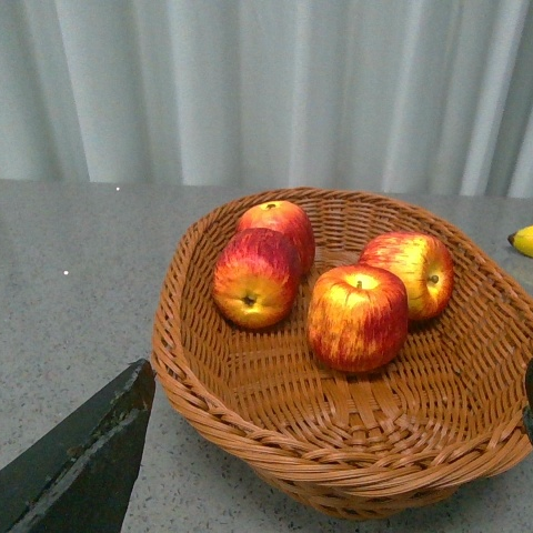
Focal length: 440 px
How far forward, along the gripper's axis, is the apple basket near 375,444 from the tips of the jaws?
Roughly 0.092 metres.
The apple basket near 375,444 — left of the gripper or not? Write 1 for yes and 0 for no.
0
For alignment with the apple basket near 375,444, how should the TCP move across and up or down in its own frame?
0.039 metres to the right, then 0.142 metres down.
